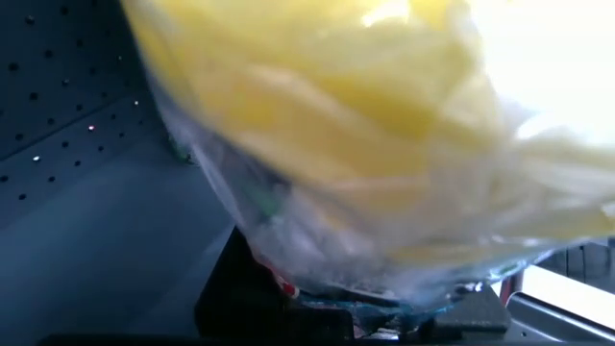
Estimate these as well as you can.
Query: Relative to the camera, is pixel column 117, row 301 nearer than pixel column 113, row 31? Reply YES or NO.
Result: YES.
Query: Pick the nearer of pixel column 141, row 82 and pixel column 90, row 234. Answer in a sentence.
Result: Pixel column 90, row 234 is closer to the camera.
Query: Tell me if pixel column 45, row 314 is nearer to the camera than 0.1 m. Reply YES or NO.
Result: NO.
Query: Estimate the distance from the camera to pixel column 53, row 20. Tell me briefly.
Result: Estimated at 0.232 m.
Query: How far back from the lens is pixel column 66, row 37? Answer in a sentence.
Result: It's 0.245 m away.
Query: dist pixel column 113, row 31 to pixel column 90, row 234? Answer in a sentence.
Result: My estimate is 0.178 m.
